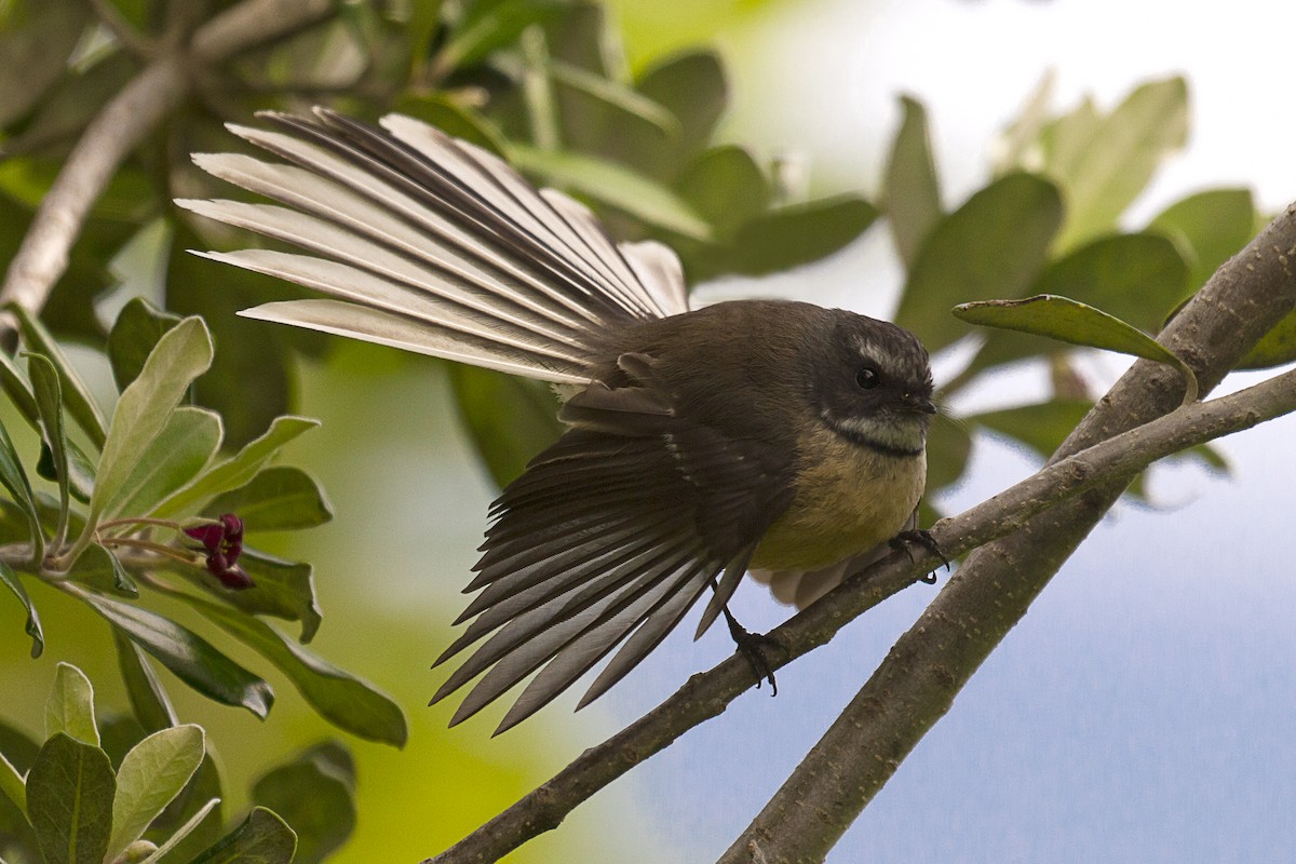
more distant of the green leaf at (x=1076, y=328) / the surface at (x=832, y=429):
The surface at (x=832, y=429)
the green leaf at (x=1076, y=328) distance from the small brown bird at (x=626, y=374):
8.2 centimeters
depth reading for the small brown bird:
32.6 centimeters
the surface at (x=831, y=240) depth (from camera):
40.5 centimeters
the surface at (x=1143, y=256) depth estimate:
37.7 centimeters
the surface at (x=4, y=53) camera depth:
40.1 centimeters
